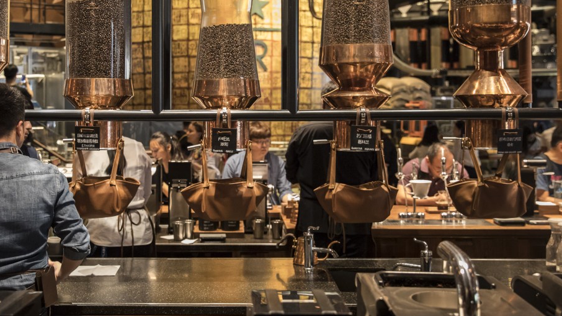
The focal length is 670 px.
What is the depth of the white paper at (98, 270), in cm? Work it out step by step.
Edges: (73, 270), (118, 270)
True size ≈ 19.7 cm
Size in the image = 118 - 73 = 45 px
Depth = focal length * true size / size in the image = 670 * 19.7 / 45 = 293.3 cm
